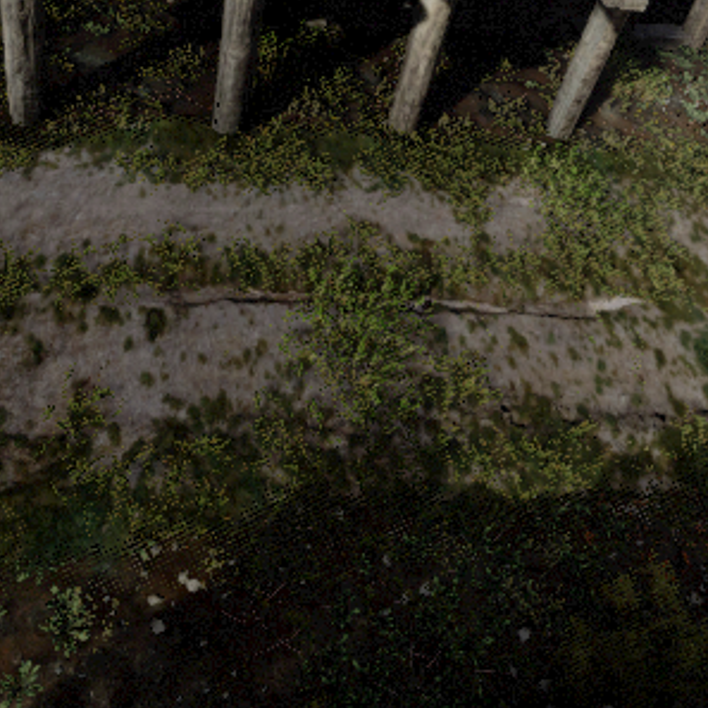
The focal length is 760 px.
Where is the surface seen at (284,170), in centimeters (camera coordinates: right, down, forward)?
(-84, -224, 890)

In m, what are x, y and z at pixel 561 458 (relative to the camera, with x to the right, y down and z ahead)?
(2.00, 0.93, 7.75)

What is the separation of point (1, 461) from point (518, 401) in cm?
480

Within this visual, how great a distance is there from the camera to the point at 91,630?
20.9 ft

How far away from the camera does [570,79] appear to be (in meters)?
9.75

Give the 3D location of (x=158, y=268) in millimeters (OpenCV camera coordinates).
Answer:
(-2043, -941, 7875)

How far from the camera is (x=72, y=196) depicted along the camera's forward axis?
8051mm

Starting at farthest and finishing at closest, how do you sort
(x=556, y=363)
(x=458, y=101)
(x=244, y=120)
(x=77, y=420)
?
(x=458, y=101)
(x=244, y=120)
(x=556, y=363)
(x=77, y=420)

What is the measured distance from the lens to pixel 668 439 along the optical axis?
319 inches

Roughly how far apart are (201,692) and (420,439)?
275 cm

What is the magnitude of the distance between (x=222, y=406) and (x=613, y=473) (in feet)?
12.6

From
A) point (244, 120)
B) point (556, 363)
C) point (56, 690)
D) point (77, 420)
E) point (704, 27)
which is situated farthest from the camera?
point (704, 27)

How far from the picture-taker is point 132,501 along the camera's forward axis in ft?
21.9

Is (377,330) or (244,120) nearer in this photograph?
(377,330)

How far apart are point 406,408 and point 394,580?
1.46 m

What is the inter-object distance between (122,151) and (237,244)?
190cm

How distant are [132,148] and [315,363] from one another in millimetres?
3489

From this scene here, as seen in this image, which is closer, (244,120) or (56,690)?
(56,690)

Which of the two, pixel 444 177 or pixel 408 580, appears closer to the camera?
pixel 408 580

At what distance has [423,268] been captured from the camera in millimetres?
8571

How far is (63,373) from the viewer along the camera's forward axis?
709 cm

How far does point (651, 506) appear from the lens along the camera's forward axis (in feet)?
25.7

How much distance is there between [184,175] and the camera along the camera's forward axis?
8.42 m
